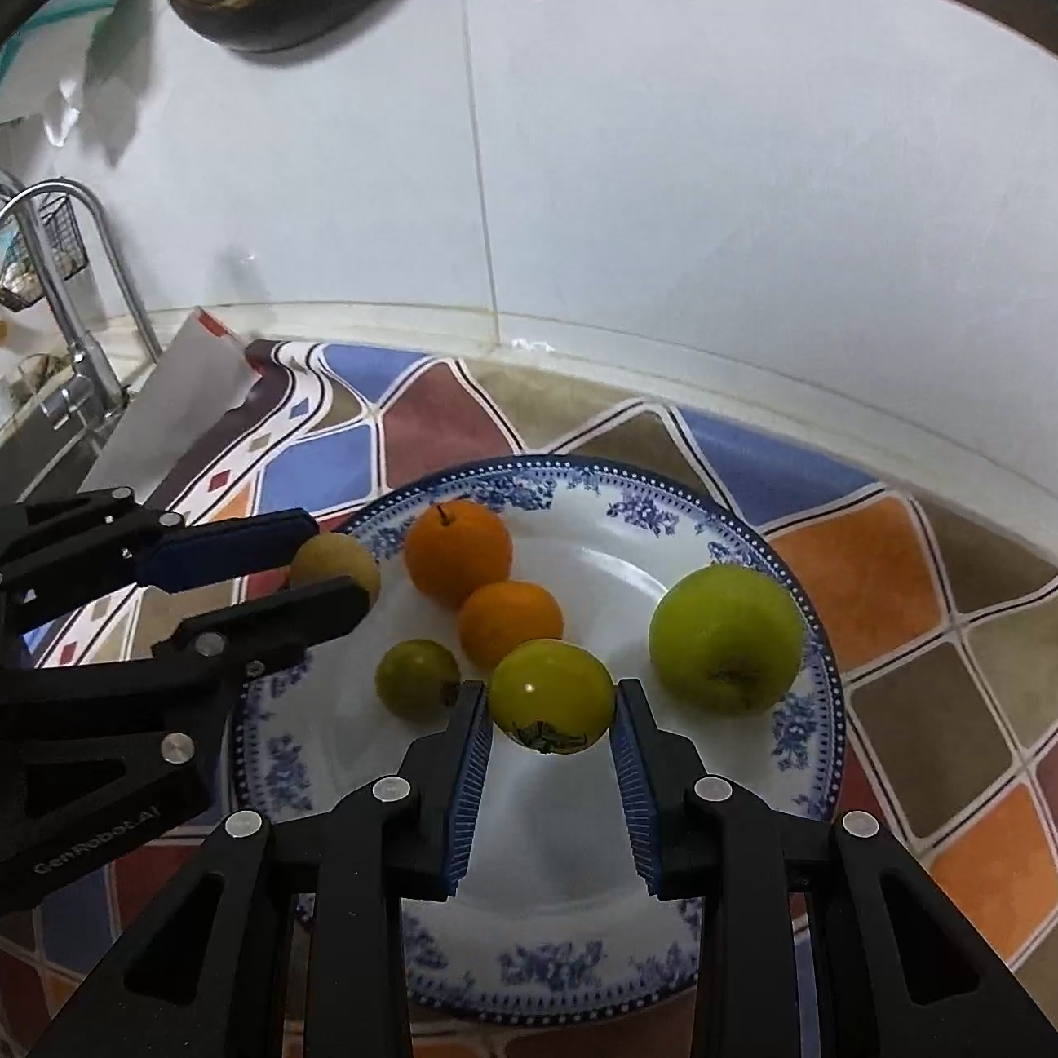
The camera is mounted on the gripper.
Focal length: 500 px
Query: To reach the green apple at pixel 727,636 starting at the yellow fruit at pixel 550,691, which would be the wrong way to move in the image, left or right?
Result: Left.
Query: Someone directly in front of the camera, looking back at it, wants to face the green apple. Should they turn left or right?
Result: Left.
